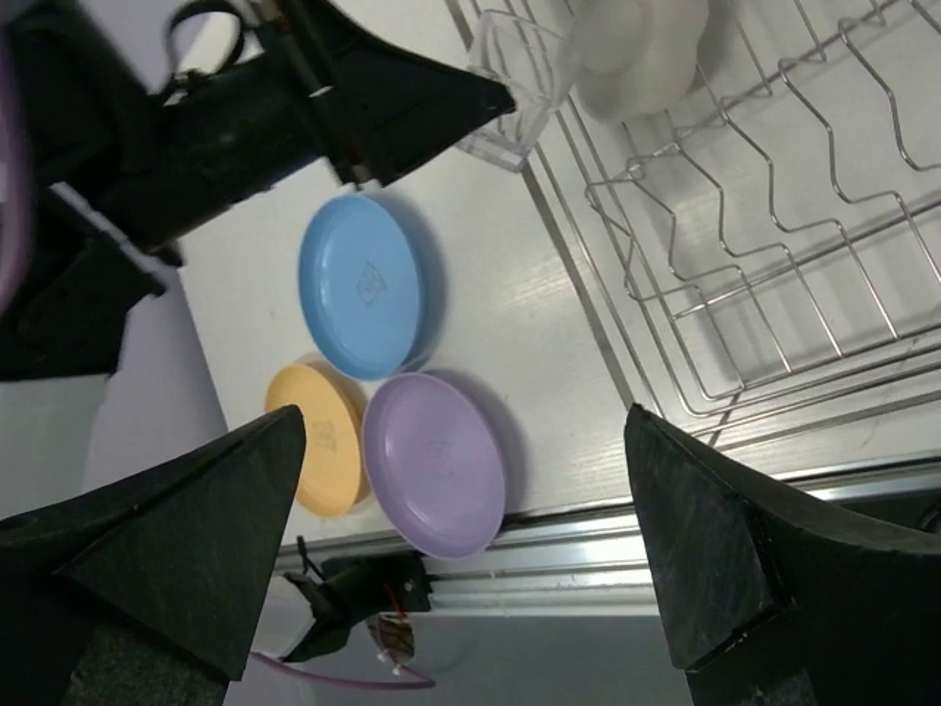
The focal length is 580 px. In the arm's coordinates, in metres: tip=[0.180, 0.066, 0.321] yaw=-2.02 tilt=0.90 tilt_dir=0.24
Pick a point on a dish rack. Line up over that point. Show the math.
Dish rack: pixel (759, 268)
Where the gripper would land: (772, 297)
Offset right in the picture ~ -0.010 m
Offset up in the picture ~ 0.018 m
Picture right, in the arm's axes = (cos(yaw), sin(yaw)) = (cos(-2.02), sin(-2.02)) = (-0.434, -0.901)
Picture up, in the arm's axes = (-sin(yaw), cos(yaw)) = (0.901, -0.434)
Move = offset right * picture right + offset up * picture up = -0.010 * (-0.434, -0.901) + 0.018 * (0.901, -0.434) = (0.021, 0.001) m
New position = tip + move = (0.180, 0.066) + (0.021, 0.001) = (0.201, 0.067) m
Length of the move = sqrt(0.021**2 + 0.001**2) = 0.021 m
Lined up before the move (within 0.02 m)? 0.021 >= 0.02, so no
